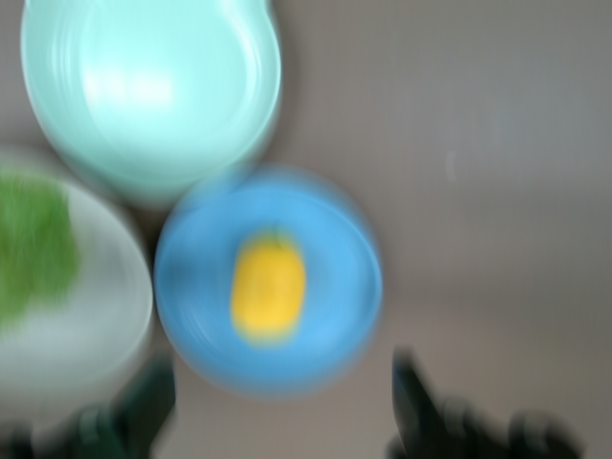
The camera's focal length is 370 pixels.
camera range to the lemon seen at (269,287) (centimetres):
28
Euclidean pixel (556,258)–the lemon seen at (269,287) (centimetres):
26
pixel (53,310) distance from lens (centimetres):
35
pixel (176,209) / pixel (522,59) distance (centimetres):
32
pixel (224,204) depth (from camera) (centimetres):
31
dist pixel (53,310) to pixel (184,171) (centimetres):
19
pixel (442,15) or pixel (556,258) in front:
pixel (442,15)
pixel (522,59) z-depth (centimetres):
30
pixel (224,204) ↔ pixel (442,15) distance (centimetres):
23
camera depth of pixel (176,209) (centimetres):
33
